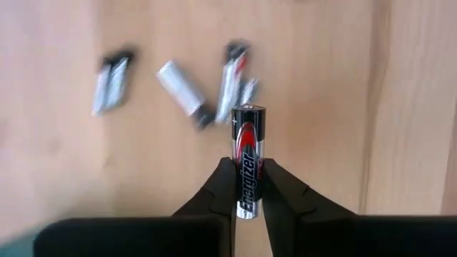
shallower of the silvery battery at x=176, y=84 and the thin dark battery at x=248, y=113 - the thin dark battery
the silvery battery at x=176, y=84 span - 5.2 centimetres
